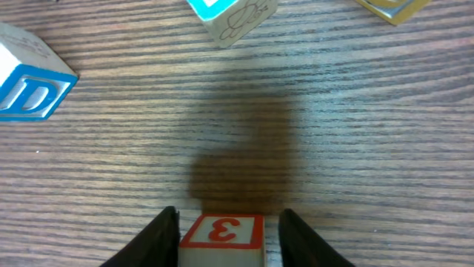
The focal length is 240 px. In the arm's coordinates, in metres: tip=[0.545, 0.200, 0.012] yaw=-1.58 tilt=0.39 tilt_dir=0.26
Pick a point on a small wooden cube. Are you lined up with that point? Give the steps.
Small wooden cube: at (229, 17)
Where the gripper would land: (234, 220)
Offset right in the image ≈ -0.001 m
Offset up in the image ≈ 0.075 m
Image right, in the arm's axes = (cos(yaw), sin(yaw)) = (cos(-1.58), sin(-1.58)) = (-0.009, -1.000)
Image up, in the arm's axes = (-sin(yaw), cos(yaw)) = (1.000, -0.009)
Move = offset right · image right + offset up · image up = -0.001 · (-0.009, -1.000) + 0.075 · (1.000, -0.009) = (0.075, 0.000) m
Goal = tip + move = (0.545, 0.200) + (0.075, 0.000) = (0.620, 0.200) m
Length of the move = √(0.075² + 0.000²) = 0.075 m
Lined up (within 0.02 m)? 0.075 ≥ 0.02, so no
